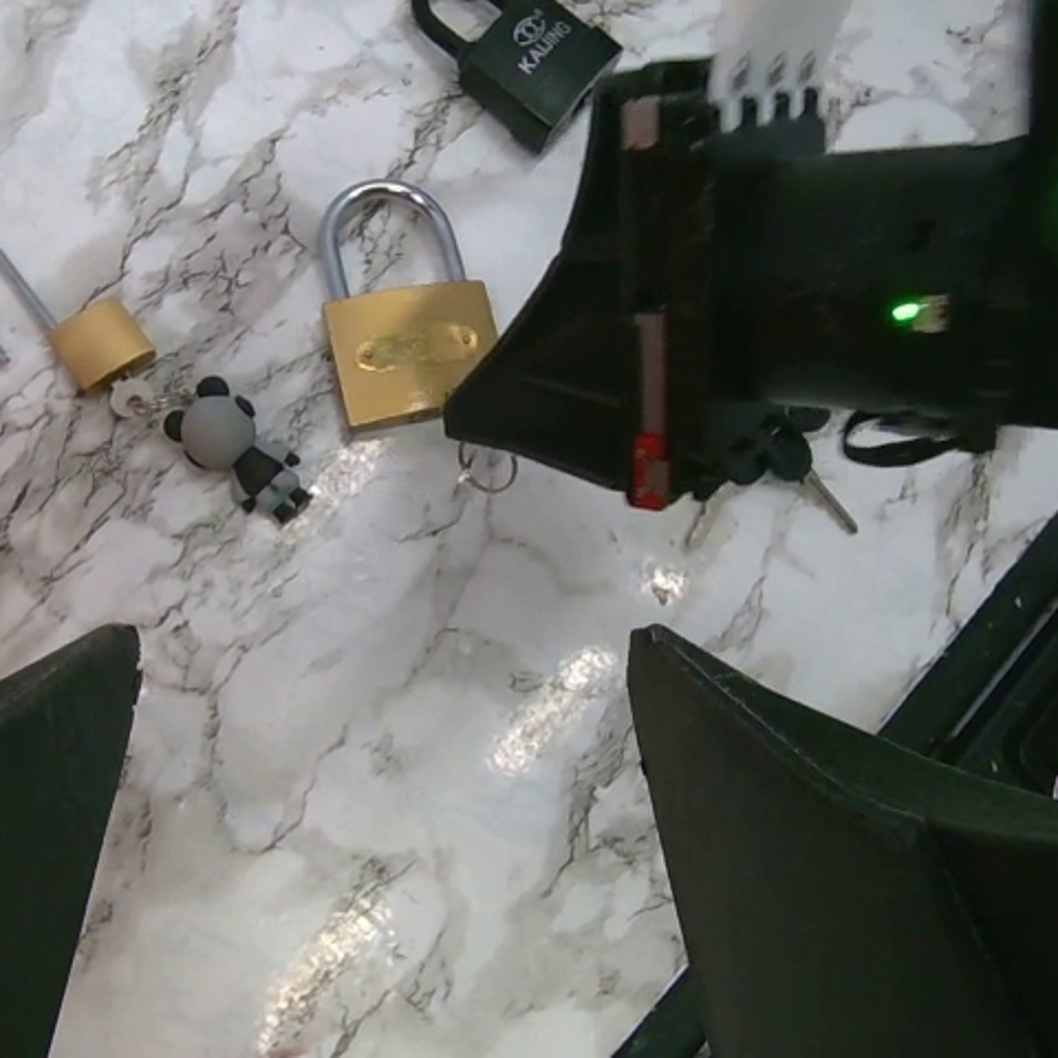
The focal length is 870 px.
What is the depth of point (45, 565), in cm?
31.0
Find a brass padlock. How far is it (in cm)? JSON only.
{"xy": [404, 342], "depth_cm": 33.2}
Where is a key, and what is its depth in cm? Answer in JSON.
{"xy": [792, 457], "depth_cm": 36.8}
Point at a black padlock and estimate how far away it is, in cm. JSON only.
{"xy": [536, 65], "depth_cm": 35.3}
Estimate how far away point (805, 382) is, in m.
0.19
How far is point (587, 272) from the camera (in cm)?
22.0
